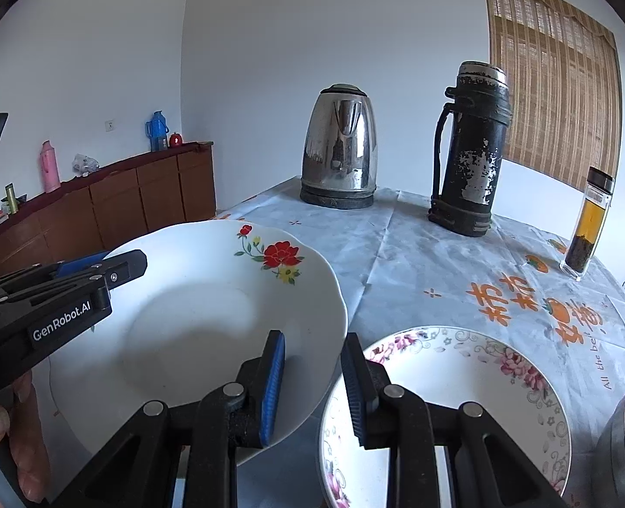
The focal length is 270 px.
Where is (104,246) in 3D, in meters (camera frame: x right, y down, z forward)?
(-1.403, -0.077, 1.397)

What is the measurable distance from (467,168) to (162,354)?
0.493m

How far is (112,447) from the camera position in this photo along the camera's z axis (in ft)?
0.134

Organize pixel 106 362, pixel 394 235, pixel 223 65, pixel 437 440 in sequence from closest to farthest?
pixel 437 440 < pixel 106 362 < pixel 394 235 < pixel 223 65

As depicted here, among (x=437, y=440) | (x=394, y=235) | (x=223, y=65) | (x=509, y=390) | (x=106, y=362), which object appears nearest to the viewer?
(x=437, y=440)

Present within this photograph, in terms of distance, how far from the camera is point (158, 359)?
12.6 cm

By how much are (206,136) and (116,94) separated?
38.07 inches

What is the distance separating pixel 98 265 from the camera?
115 millimetres

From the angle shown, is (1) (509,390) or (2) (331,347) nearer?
(2) (331,347)

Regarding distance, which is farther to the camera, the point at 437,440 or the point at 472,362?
the point at 472,362

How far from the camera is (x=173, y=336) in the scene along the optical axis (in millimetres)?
138

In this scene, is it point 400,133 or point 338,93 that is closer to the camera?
point 338,93

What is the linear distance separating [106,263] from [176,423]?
110 millimetres

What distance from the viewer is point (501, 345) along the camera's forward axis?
15.9 centimetres

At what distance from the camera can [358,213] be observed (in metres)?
0.490

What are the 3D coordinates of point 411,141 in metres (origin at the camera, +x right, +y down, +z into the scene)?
(0.632, -0.724, 1.514)

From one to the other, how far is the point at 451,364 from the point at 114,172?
1.977 metres

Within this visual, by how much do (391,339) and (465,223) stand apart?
14.31 inches

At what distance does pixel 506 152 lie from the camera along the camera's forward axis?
51.07 inches

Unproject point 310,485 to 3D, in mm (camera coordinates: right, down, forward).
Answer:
(-1, 132, 110)

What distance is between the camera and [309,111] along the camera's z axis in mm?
1693

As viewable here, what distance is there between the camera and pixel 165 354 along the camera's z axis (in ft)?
0.424

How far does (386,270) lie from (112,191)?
1817 mm
